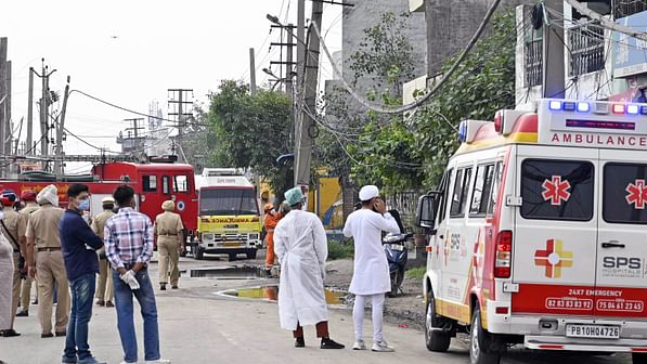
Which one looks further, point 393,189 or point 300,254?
point 393,189

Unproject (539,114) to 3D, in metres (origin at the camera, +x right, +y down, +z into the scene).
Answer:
(2.10, -0.66, 11.92)

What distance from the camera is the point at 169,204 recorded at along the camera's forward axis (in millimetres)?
25225

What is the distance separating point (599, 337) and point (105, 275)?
458 inches

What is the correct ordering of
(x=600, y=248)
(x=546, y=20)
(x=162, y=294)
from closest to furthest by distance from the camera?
(x=600, y=248)
(x=546, y=20)
(x=162, y=294)

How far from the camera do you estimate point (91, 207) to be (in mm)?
37670

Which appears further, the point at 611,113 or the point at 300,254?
the point at 300,254

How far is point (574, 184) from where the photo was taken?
1192cm

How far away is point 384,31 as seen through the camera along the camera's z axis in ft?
162

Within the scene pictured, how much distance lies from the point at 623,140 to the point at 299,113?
26834 millimetres

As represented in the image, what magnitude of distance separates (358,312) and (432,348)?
1.06m

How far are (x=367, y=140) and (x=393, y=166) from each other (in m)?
3.98

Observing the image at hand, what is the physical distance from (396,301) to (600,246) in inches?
452

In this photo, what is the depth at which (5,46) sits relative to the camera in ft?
200

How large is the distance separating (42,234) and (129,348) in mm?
4380

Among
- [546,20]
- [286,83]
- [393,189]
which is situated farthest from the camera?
[286,83]

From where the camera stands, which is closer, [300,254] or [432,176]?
[300,254]

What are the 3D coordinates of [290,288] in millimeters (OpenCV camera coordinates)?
(-384, 1261, 14390)

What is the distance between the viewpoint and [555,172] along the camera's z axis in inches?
468

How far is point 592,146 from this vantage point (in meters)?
12.0

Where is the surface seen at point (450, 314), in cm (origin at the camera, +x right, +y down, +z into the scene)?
(143, 149, 1377)

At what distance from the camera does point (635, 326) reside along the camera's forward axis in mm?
11742

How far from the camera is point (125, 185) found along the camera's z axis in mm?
12661
